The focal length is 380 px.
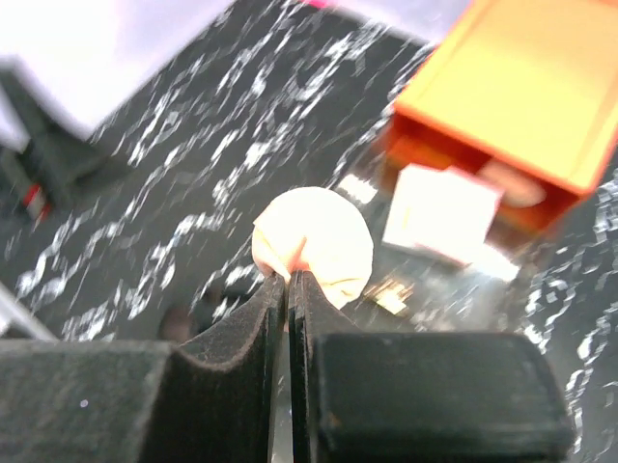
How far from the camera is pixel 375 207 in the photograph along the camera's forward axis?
1.723 feet

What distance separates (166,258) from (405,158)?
33.5cm

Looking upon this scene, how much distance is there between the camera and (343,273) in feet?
0.476

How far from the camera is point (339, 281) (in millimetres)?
146

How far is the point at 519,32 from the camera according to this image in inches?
13.90

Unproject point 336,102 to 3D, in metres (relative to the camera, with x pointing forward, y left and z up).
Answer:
(0.611, -0.043, 0.213)

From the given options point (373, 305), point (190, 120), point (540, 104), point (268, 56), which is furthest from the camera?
point (268, 56)

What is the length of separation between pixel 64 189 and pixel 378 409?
30.0 cm

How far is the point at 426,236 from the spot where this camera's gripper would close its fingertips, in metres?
0.200

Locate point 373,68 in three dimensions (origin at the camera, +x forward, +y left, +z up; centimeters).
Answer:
(64.0, -10.7, 28.3)

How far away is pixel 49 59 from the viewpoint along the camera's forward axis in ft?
1.744

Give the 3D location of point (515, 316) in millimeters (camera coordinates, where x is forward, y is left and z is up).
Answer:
(454, -247, -99)

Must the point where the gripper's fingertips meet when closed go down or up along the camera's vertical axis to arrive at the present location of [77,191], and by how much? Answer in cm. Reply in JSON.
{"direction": "up", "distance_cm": 5.0}

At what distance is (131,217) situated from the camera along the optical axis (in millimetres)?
541

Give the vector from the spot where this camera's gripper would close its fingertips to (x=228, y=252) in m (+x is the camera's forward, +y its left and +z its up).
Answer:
(0.361, 0.101, -0.006)

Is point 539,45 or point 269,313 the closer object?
point 269,313

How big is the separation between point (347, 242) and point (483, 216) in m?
0.214

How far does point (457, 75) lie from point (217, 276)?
35.7 centimetres

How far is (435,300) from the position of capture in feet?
1.535

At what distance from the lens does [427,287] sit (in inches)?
18.69

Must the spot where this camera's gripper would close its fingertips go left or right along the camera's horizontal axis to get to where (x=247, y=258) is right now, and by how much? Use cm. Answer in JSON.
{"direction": "left", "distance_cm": 7.4}

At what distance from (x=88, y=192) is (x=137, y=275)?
9.20 inches

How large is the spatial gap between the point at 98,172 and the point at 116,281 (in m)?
0.246

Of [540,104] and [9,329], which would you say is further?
[9,329]

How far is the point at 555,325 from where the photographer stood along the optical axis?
447mm

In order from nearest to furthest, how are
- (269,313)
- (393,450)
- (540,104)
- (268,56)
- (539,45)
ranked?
1. (393,450)
2. (269,313)
3. (540,104)
4. (539,45)
5. (268,56)

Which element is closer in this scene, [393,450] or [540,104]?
[393,450]
